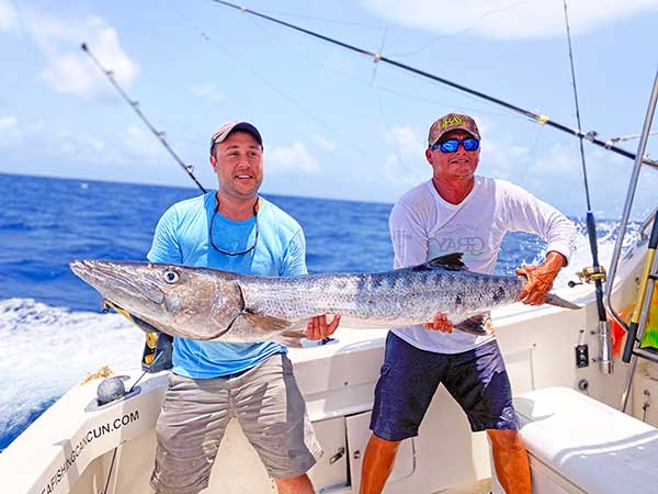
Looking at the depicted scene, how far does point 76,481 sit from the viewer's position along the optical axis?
1.94m

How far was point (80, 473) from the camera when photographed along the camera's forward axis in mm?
1978

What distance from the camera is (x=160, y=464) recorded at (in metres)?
2.14

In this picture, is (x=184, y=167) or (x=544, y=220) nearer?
(x=544, y=220)

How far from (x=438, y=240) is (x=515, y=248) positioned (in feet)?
24.1

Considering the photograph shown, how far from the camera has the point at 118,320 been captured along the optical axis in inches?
269

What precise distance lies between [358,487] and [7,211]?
2348cm

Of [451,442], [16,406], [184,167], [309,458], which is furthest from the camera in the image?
[16,406]

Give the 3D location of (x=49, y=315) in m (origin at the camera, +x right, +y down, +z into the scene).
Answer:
(-4.04, 0.99, 7.33)

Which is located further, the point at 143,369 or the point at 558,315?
the point at 558,315

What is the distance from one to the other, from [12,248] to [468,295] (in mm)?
13886

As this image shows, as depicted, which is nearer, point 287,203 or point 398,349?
point 398,349

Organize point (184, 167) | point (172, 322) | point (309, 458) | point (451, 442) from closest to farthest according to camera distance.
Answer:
point (172, 322) → point (309, 458) → point (451, 442) → point (184, 167)

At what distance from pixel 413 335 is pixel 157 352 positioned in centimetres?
124

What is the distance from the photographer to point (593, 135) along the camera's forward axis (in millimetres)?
3246

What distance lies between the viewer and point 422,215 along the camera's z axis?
244cm

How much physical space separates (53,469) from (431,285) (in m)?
1.59

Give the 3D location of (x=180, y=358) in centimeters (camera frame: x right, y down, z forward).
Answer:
(-66, 50, 226)

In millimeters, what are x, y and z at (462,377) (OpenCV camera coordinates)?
(651, 635, 2475)

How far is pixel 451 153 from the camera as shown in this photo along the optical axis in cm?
238

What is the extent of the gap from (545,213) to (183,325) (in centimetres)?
177

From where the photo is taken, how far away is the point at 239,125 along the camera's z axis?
226 centimetres

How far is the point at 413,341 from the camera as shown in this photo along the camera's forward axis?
8.02 feet
